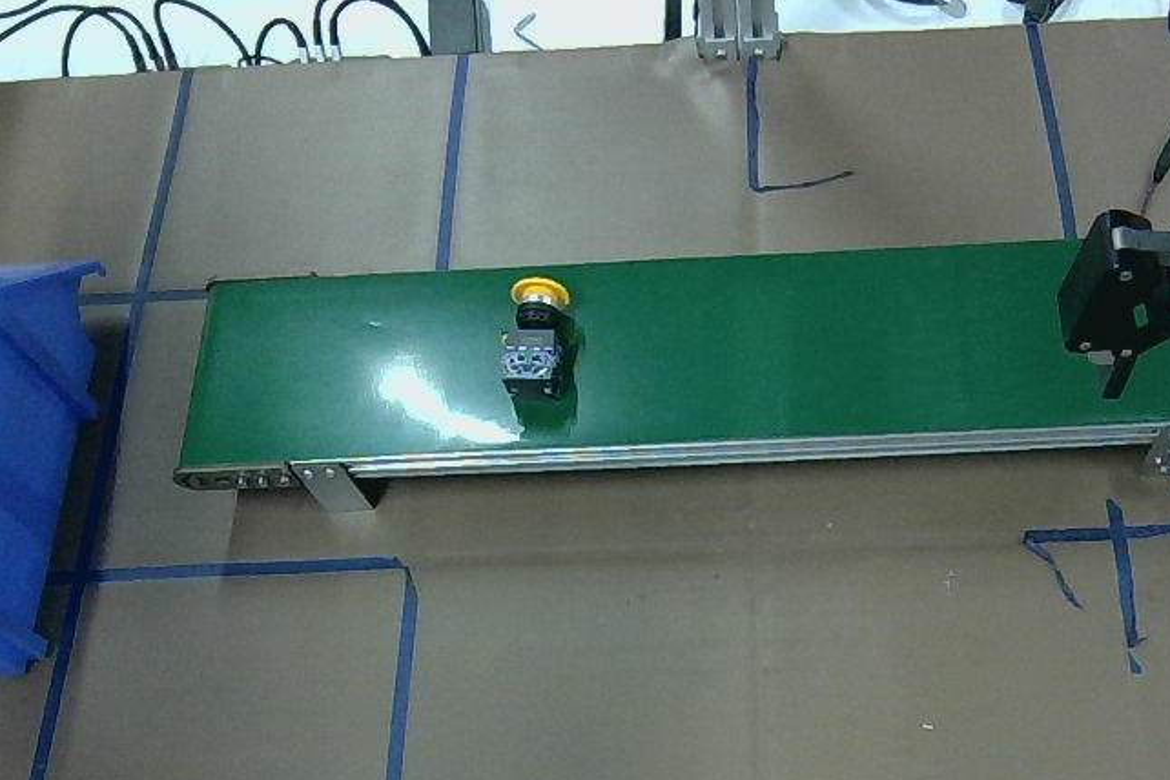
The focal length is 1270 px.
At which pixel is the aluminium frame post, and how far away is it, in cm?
(737, 22), 103.8 cm
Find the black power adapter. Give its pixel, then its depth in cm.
(460, 17), 120.4 cm
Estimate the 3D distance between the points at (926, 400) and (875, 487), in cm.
8.4
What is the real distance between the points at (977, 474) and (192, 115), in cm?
73.5
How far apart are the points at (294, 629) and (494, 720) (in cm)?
16.0
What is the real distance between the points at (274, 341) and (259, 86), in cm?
32.9
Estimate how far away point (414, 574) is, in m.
0.893
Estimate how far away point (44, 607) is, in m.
0.886
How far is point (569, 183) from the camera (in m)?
1.034
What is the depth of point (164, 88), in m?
1.096
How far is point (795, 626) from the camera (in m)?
0.861
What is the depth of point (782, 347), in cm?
87.2
